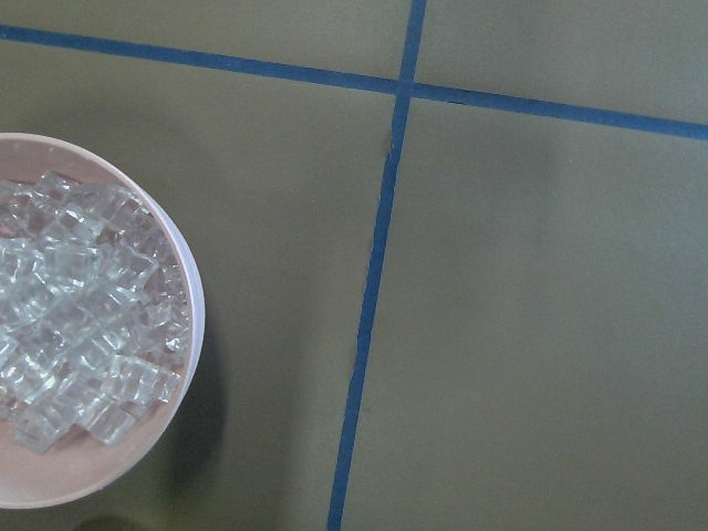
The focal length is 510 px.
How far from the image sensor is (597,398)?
35.3 cm

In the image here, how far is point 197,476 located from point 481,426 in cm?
20.6

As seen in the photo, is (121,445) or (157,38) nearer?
(121,445)

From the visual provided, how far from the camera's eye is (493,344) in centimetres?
35.6

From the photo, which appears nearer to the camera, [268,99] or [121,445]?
[121,445]

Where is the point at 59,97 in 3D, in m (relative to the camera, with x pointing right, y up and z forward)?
(-0.213, 0.119, 0.366)

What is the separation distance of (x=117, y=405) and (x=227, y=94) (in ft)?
0.72

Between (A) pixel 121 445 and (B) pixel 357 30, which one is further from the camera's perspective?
(B) pixel 357 30

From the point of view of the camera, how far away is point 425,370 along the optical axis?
14.11 inches

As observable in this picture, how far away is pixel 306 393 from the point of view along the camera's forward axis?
363mm

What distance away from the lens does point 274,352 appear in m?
0.36

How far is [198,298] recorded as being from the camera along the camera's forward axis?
290 millimetres

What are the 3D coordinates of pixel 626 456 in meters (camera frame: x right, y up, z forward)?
(0.188, -0.133, 0.353)

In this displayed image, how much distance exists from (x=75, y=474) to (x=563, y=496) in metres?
0.32

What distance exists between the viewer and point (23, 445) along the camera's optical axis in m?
0.32

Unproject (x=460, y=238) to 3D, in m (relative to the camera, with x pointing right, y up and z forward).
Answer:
(0.073, 0.018, 0.355)

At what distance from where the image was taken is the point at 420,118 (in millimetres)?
354

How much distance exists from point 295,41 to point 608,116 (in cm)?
22.1

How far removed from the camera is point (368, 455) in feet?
1.19

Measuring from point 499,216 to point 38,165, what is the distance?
0.29 meters

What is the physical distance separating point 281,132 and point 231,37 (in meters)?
0.08
